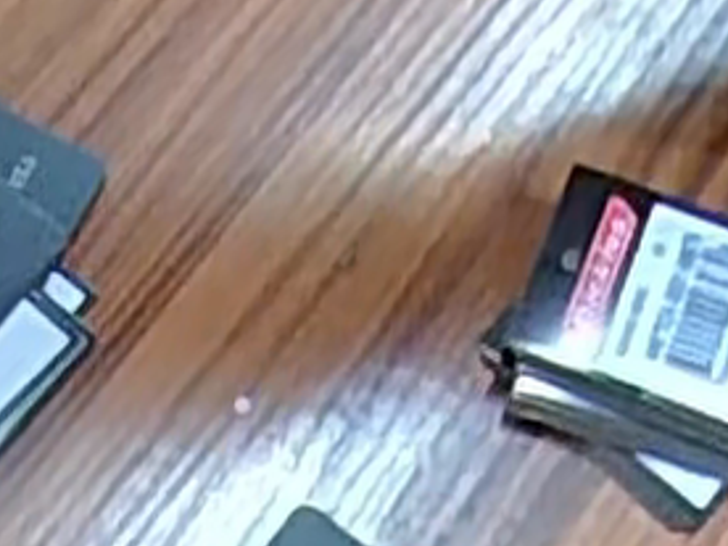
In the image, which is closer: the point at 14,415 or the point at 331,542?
the point at 331,542

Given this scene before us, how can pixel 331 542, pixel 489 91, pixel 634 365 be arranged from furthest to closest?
pixel 489 91 > pixel 634 365 > pixel 331 542

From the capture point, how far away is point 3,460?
35.3 centimetres

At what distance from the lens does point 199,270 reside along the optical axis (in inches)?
14.45

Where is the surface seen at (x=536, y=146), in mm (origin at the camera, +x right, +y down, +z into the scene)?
(34, -25, 378)

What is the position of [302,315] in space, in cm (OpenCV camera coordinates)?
(-1.2, 0.8, 36.9)

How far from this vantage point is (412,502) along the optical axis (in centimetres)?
35.7

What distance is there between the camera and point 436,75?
383mm

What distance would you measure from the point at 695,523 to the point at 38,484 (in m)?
0.121

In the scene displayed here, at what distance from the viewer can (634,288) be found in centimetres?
35.1

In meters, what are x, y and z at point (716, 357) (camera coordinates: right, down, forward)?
(0.062, 0.015, 0.347)

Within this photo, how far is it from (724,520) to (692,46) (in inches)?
3.74

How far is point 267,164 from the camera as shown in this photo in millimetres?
375

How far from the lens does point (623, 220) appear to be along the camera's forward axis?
13.94 inches

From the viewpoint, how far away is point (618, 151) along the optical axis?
14.95 inches

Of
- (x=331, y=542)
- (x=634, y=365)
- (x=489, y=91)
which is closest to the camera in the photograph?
(x=331, y=542)

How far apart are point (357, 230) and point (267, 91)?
34 mm

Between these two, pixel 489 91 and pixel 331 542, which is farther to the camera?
pixel 489 91

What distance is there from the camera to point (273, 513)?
0.357m

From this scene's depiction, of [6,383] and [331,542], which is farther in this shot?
[6,383]

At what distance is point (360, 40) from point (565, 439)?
90 millimetres

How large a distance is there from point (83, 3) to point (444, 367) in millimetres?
103

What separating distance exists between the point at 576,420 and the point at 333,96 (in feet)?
0.264
